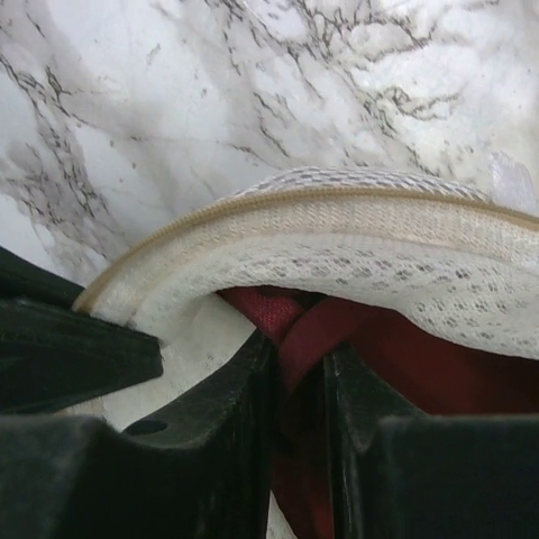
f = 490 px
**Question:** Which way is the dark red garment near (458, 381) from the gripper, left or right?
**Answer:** Right

